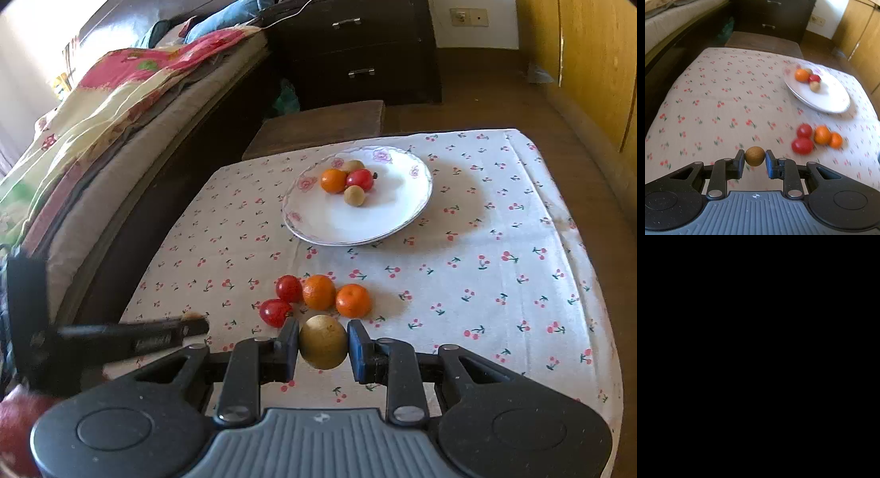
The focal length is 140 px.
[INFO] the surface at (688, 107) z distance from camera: 22.0 cm
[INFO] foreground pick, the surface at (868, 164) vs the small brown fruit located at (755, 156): the small brown fruit located at (755, 156)
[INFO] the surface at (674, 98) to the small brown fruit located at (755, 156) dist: 20.1 cm
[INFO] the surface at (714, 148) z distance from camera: 19.0 cm
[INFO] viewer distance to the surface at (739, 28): 83.0 cm
